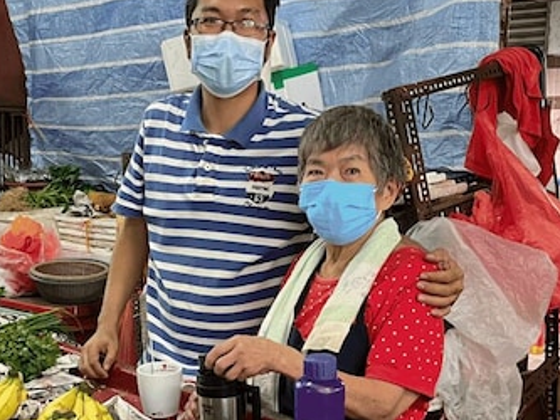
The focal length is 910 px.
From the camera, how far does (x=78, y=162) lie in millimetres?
6587

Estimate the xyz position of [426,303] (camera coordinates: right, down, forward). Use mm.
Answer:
(359, 234, 2310)

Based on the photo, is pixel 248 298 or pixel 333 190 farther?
pixel 248 298

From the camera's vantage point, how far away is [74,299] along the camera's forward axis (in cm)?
455

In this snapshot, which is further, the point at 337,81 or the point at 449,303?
the point at 337,81

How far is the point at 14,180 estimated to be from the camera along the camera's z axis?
698 centimetres

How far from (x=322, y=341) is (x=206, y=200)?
30.9 inches

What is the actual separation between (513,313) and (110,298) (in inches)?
55.0

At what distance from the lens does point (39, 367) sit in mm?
3022

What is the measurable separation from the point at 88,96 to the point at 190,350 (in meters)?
3.62

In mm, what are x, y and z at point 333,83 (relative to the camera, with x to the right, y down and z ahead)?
(243, -590, 4401)

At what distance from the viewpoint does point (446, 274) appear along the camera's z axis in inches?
91.9

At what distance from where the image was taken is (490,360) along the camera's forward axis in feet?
10.7

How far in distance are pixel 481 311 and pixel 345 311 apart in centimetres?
102

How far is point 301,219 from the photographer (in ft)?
9.49

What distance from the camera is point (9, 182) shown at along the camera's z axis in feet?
22.6

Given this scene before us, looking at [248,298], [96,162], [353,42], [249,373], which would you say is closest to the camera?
[249,373]

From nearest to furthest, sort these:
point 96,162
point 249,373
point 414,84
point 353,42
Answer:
point 249,373 < point 414,84 < point 353,42 < point 96,162

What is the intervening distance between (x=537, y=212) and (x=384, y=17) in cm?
109

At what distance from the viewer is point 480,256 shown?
324 centimetres

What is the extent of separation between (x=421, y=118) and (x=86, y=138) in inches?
119

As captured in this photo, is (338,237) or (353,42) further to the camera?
(353,42)

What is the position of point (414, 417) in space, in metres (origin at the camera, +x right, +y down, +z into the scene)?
(0.35, 0.55, 2.45)
